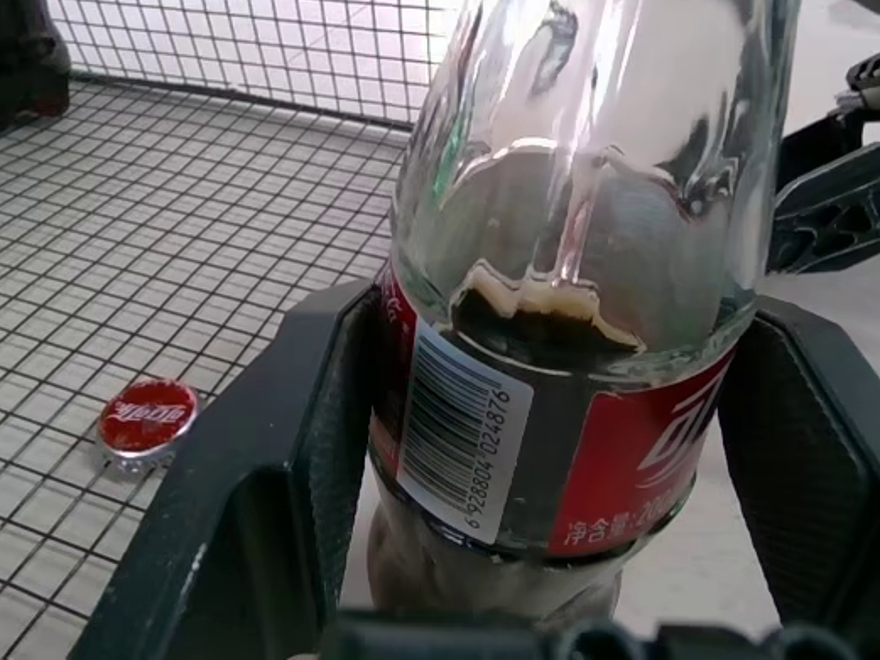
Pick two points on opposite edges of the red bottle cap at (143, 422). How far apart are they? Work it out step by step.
Actual size: about 2.6 cm
Endpoints: (117, 465), (171, 379)
Size in the image = sqrt((171 - 117)^2 + (465 - 379)^2) = 102 px
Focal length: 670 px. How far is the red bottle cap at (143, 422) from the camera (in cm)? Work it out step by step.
Depth = focal length * actual size / size in the image = 670 * 2.6 / 102 = 17.1 cm
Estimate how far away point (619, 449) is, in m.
0.07
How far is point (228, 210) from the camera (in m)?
0.27
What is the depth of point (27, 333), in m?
0.22
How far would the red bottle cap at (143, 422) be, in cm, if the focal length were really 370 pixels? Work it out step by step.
Depth = focal length * actual size / size in the image = 370 * 2.6 / 102 = 9.4 cm
